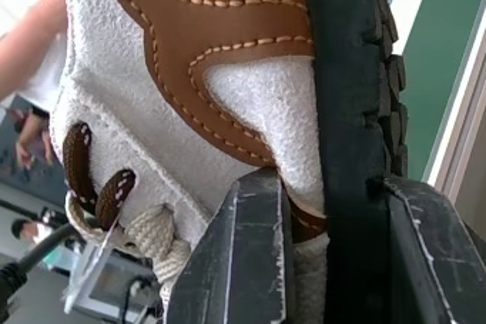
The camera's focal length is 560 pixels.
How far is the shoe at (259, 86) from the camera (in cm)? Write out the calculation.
Actual size ≈ 6.5 cm
Edge pixels: (52, 115), (398, 68)
Apparent size = √((398 − 52)² + (115 − 68)²) = 349 px
Depth = focal length × actual size ÷ apparent size = 560 × 6.5 ÷ 349 = 10.4 cm
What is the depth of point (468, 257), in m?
0.07
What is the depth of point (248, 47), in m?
0.09
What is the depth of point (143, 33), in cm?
9.8
